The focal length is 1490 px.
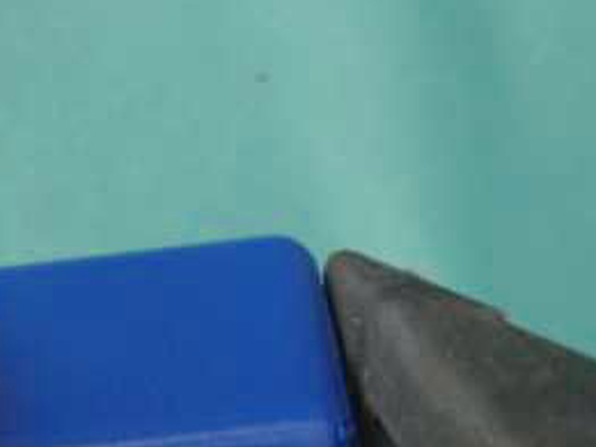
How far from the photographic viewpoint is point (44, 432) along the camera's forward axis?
0.132 meters

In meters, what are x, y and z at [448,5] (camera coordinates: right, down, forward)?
(0.036, -0.052, 0.362)

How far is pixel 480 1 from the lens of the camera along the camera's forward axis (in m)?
0.363

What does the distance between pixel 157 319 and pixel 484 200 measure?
0.212 meters

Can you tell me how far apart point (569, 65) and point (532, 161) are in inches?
1.05

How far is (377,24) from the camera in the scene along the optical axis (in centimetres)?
35.8

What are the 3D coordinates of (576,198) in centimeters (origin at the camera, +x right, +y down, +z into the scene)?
(6.4, -0.6, 35.0)

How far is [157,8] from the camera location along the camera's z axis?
1.158 ft

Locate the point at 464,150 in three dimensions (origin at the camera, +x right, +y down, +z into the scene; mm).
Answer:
(38, -17, 351)

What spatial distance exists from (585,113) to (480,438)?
10.46 inches

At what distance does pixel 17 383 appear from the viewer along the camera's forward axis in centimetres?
13.7

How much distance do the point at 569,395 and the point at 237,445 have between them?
0.035m

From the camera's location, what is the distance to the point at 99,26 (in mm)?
350

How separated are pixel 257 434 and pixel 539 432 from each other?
0.124ft

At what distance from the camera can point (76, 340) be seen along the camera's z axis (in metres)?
0.142

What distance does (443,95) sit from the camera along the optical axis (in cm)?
35.5

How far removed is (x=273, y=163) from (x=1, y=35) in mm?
71

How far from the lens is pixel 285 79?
35.1 cm
